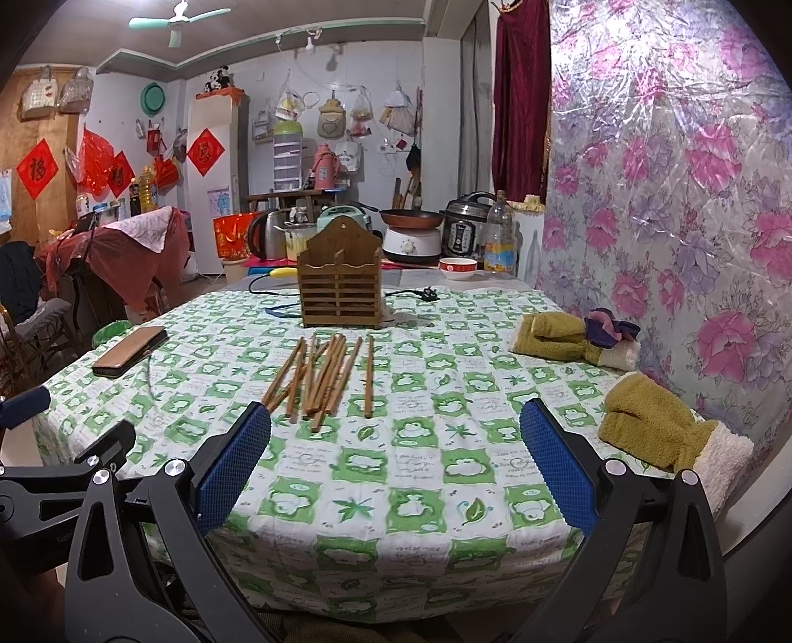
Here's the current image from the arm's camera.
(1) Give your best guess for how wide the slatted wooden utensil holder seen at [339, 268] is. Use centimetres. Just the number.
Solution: 14.4
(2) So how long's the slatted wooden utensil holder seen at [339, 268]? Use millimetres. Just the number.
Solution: 202
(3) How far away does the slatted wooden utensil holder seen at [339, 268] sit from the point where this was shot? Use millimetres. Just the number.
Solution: 507
